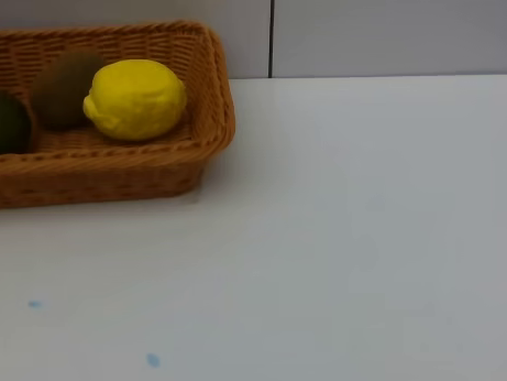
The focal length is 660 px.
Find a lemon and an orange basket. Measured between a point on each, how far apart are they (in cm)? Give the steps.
Lemon: at (135, 101), depth ≈ 54.0 cm
Orange basket: at (76, 165), depth ≈ 47.9 cm
Gap across the image ≈ 7.0 cm
Depth gap = 54.0 − 47.9 = 6.1 cm
Total distance = √(gap across the image² + depth gap²) = √(7.0² + 6.1²) = 9.3 cm
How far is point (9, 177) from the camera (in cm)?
48.1
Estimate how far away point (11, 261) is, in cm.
50.6
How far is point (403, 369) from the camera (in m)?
0.44
